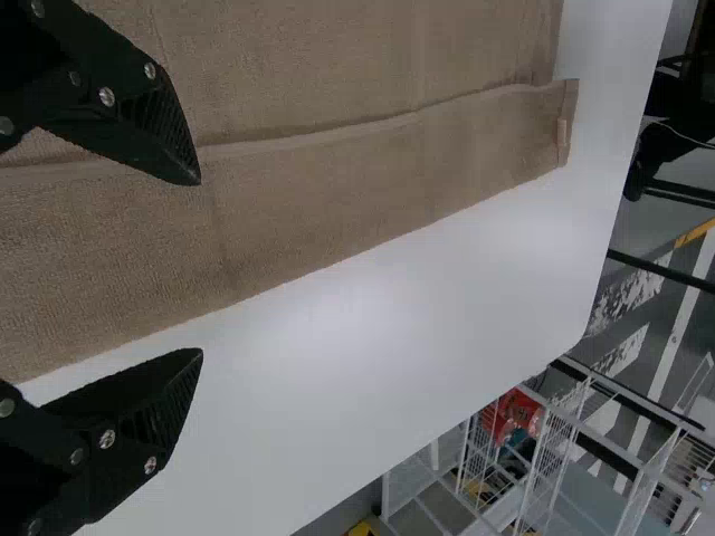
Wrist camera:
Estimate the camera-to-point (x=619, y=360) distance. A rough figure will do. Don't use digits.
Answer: three hundred ninety-one centimetres
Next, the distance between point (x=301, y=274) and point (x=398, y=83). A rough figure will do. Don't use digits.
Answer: eighteen centimetres
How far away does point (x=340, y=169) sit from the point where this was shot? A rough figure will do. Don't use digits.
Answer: thirty-five centimetres
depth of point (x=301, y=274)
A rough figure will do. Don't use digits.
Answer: thirty-seven centimetres
